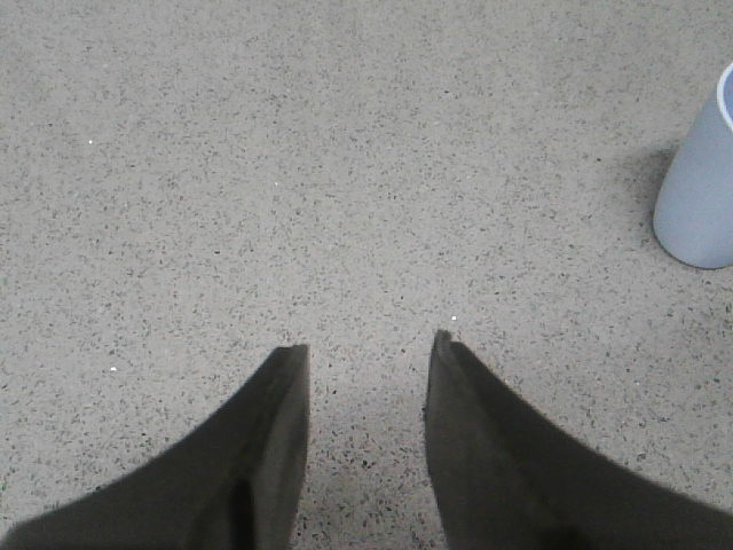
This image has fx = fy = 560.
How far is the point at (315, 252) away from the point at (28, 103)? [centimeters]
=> 24.7 cm
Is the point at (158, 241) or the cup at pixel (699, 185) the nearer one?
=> the cup at pixel (699, 185)
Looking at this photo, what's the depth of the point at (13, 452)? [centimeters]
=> 28.7 cm
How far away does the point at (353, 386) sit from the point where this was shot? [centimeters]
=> 30.0 cm
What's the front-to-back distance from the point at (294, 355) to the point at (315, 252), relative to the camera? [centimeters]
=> 23.1 cm
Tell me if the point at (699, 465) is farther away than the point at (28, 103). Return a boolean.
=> false
